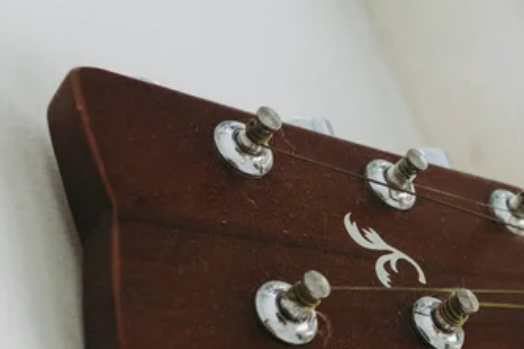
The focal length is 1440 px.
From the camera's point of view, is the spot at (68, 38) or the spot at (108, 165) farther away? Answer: The spot at (68, 38)
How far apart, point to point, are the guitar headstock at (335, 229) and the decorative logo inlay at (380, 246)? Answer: Approx. 0.018m
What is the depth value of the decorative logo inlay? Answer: Approx. 0.426m
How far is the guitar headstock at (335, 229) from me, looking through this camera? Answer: Approx. 0.414m
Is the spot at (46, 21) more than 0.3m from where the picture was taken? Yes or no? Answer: Yes
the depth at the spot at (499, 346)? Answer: Approx. 0.430m
